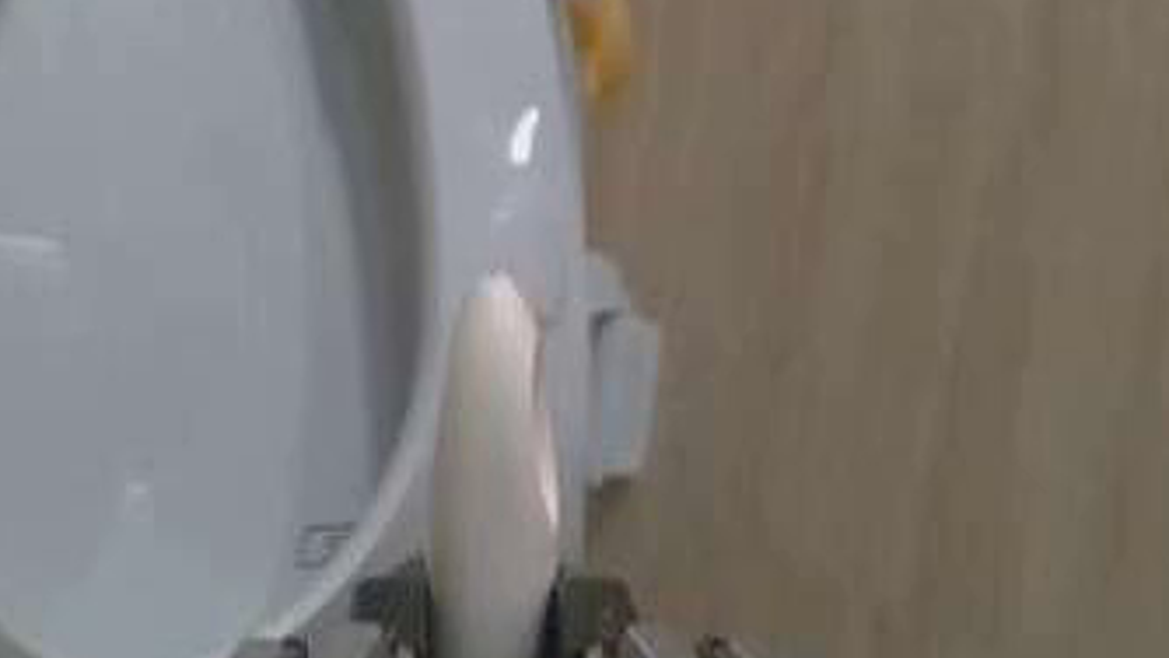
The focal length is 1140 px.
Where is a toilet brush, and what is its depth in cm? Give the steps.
Location: (502, 498)
Edges: (432, 507), (561, 507)
Size in the image = 561 - 432 = 129 px
Physical size ≈ 2.0 cm
Distance from the camera = focal length × physical size / size in the image = 1140 × 2.0 / 129 = 17.7 cm
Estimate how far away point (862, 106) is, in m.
0.76
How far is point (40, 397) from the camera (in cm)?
44.1
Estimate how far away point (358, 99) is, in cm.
49.0
